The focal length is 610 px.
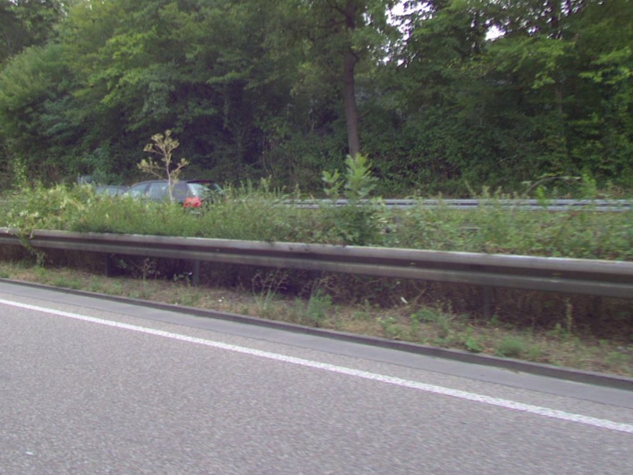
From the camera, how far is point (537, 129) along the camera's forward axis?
22.3m

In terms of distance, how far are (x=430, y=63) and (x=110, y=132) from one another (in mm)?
18646

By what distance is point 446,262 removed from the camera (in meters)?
6.44

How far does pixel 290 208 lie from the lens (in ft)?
27.1

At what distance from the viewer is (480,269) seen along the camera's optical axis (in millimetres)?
6234

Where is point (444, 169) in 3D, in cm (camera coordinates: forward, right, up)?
(2622, 510, 276)

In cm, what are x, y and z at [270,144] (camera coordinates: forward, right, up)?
(2939, -222, 433)

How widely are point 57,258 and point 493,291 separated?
8210mm

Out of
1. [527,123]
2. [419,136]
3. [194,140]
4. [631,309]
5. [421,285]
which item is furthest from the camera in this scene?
[194,140]

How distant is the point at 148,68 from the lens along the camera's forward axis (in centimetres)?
2935

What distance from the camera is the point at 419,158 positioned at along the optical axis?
25.0 metres

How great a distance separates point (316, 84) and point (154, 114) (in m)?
8.76

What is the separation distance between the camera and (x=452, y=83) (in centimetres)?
2651

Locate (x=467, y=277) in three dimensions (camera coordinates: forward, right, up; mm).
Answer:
(6311, 1419, -356)

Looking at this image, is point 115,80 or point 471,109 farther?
point 115,80

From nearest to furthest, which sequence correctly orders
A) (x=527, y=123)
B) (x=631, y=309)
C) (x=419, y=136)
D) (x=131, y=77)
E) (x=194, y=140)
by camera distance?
(x=631, y=309) < (x=527, y=123) < (x=419, y=136) < (x=131, y=77) < (x=194, y=140)

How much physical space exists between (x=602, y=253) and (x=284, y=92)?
23789 mm

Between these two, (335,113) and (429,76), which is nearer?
(429,76)

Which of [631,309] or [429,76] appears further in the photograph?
[429,76]

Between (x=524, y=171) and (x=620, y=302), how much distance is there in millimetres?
17846

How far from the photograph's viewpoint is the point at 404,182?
25511mm

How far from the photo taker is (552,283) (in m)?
5.96

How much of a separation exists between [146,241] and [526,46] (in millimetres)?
15969
